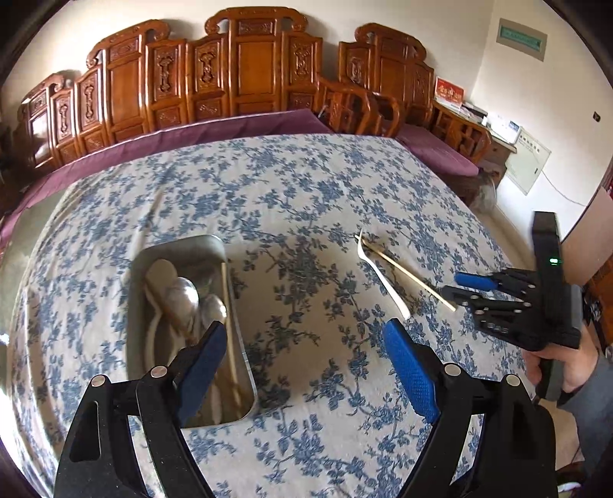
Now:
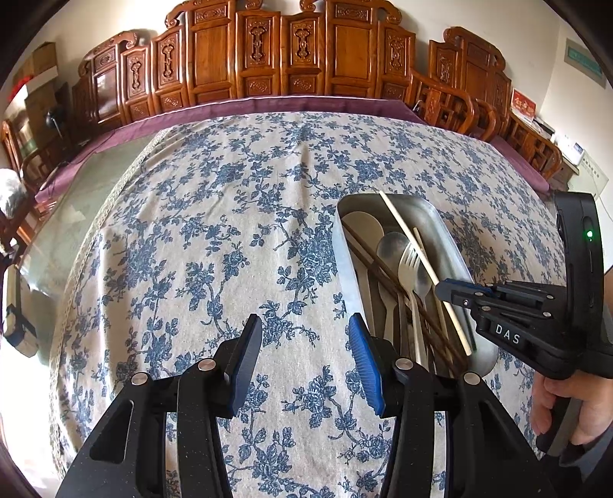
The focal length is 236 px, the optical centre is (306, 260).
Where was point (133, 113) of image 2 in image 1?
[63, 156]
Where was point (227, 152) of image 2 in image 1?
[104, 207]
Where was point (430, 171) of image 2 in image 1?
[280, 188]
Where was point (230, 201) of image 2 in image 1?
[95, 258]
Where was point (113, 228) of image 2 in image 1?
[31, 286]
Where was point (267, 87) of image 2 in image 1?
[175, 117]
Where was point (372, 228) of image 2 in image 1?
[167, 273]
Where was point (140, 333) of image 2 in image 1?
[47, 366]
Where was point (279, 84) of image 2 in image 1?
[186, 112]
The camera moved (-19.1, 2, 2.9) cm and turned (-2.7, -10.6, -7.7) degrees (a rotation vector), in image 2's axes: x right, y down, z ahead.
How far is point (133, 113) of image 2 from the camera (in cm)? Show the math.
In image 1: (63, 156)
Lens distortion: too large to triangulate
Depth ≈ 87.4 cm
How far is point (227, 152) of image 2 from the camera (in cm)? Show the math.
In image 1: (104, 207)
Lens distortion: too large to triangulate
Depth ≈ 39.3 cm
